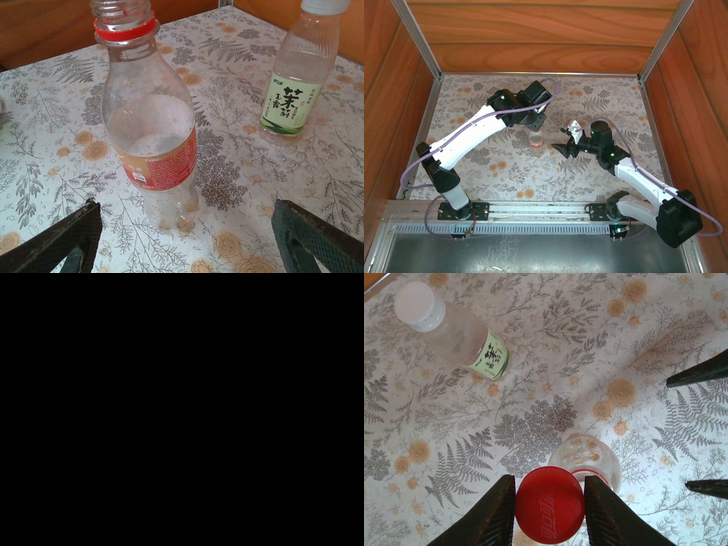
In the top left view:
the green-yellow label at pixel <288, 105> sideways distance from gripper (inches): 5.1 to the right
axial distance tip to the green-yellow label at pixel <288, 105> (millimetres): 194
